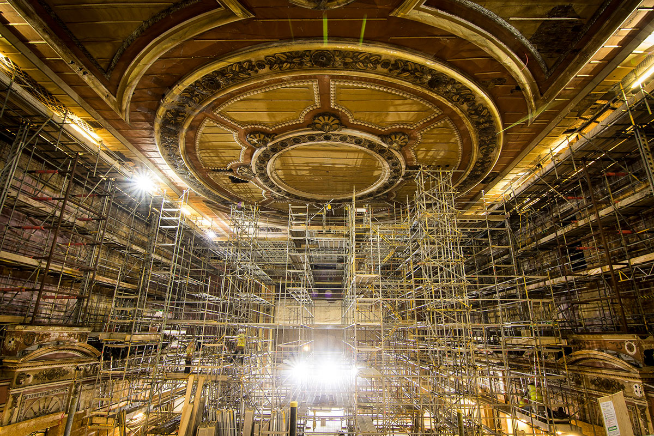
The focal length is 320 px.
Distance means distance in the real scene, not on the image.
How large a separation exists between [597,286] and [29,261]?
15.3 metres

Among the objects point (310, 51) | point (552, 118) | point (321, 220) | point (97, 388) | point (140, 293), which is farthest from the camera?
point (321, 220)

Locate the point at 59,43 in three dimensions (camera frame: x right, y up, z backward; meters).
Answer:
(-5.16, 3.37, -6.13)

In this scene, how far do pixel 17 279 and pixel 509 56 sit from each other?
41.3 ft

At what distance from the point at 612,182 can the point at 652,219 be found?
1574 mm

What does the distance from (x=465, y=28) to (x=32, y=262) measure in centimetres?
1094

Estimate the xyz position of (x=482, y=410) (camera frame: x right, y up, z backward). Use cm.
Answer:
(631, -781, -1293)

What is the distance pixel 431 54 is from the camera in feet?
20.8

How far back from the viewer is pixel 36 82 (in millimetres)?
7188

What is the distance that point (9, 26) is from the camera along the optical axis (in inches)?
233

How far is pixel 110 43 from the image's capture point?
6.21 metres

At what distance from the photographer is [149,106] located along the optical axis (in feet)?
25.1

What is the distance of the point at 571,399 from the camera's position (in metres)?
8.88

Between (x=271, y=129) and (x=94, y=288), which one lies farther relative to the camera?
(x=94, y=288)

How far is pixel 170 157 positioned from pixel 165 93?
9.25ft

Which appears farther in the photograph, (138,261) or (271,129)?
(138,261)

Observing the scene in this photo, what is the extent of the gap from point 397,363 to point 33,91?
12112 millimetres

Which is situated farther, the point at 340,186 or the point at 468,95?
the point at 340,186

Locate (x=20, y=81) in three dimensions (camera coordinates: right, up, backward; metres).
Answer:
(-6.88, 3.06, -7.14)

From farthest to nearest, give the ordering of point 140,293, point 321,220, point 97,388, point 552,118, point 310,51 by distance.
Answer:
point 321,220 > point 140,293 > point 97,388 > point 552,118 > point 310,51

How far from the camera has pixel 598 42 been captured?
5852mm

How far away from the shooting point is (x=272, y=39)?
620 centimetres

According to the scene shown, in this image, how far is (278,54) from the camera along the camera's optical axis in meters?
6.37
